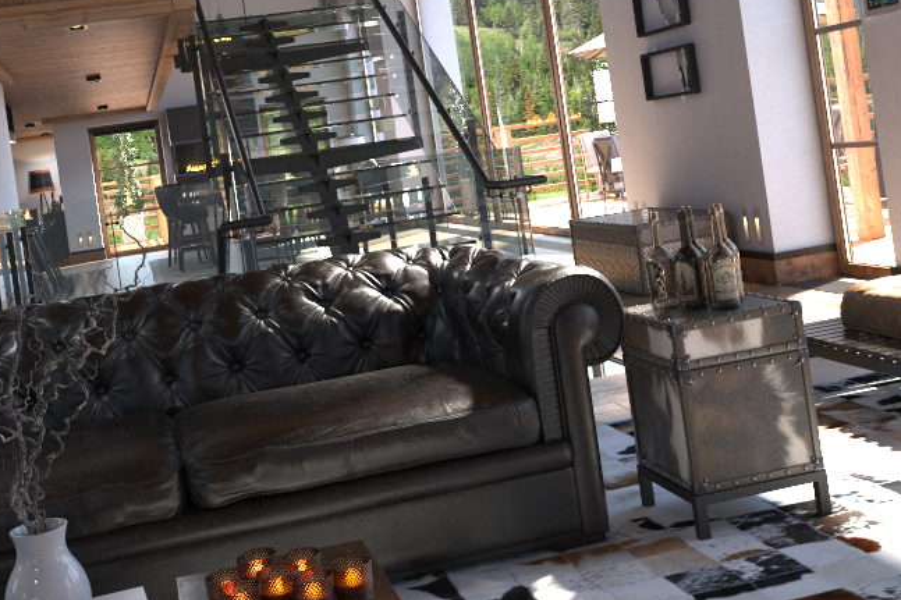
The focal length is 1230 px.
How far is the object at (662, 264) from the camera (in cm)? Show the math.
Opposite edges: (653, 208), (665, 307)
True span: about 29.5 cm
Span in pixels = sqrt((665 - 653)^2 + (307 - 208)^2) = 100 px
Depth = focal length * true span / span in pixels = 1230 * 29.5 / 100 = 362.9 cm
